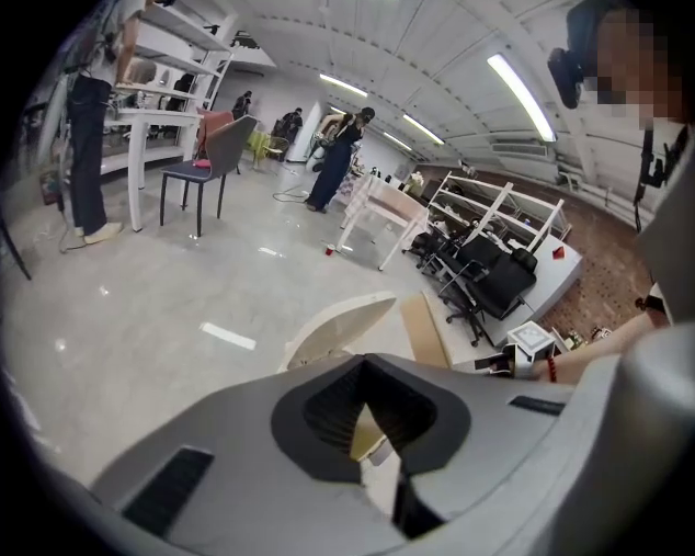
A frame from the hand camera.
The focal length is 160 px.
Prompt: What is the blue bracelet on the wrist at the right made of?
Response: The bracelet is red, not blue.

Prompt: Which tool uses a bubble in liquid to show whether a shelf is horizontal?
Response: A spirit level.

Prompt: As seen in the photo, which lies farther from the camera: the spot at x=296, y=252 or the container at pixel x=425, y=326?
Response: The spot at x=296, y=252

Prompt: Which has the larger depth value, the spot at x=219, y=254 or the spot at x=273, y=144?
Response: The spot at x=273, y=144

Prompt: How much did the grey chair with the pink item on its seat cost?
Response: Can't tell from a photo.

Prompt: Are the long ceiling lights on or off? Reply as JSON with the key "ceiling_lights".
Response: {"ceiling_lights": "on"}

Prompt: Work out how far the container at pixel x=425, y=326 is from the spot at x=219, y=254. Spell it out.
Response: One hundred fifteen centimetres

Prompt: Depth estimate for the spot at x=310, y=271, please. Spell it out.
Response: One hundred nineteen centimetres

